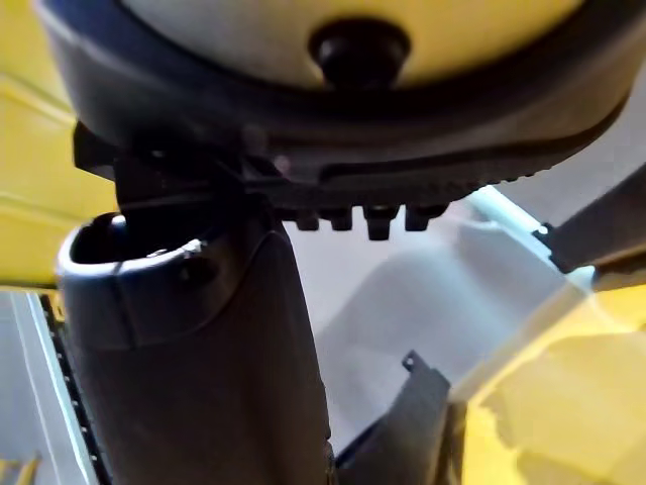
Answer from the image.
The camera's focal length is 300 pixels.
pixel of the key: key not found
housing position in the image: 404,424
